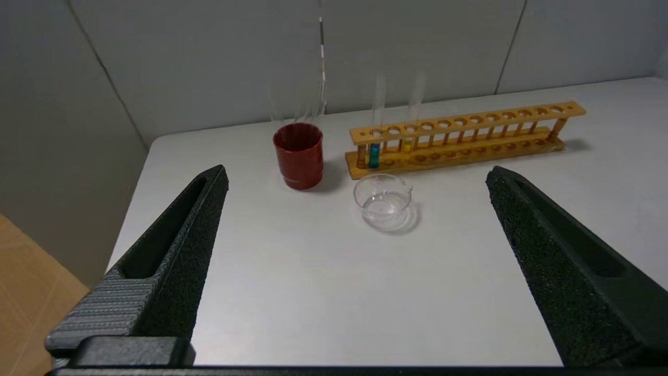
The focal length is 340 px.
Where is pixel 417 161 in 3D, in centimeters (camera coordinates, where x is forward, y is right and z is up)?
(59.4, 15.3, 4.2)

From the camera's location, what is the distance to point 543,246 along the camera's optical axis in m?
0.090

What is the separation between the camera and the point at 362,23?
2.093 feet

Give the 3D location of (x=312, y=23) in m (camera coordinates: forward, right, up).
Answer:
(0.624, -0.033, 0.302)

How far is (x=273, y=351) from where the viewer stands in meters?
0.394

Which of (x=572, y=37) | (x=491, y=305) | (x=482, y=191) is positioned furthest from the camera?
(x=572, y=37)

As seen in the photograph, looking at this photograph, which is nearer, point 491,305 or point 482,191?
point 491,305

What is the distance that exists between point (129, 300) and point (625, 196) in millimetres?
680

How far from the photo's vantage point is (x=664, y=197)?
517 mm

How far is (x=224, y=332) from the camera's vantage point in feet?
1.354

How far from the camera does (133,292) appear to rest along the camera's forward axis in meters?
0.071

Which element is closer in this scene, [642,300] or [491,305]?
[642,300]

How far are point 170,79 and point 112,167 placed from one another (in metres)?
0.288

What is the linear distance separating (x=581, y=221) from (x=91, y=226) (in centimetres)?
111.2

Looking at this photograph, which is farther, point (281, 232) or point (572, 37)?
point (572, 37)

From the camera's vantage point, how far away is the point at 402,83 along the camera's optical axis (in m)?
0.739

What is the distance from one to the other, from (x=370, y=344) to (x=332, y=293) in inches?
3.13

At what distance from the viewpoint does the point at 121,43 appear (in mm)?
595

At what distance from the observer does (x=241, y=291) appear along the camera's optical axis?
17.72 inches

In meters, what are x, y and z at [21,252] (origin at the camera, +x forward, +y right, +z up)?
(1.501, -1.393, -0.302)

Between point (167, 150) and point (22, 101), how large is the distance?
281mm

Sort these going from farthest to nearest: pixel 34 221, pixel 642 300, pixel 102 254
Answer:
pixel 102 254 → pixel 34 221 → pixel 642 300

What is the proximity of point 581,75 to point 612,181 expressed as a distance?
0.367 meters
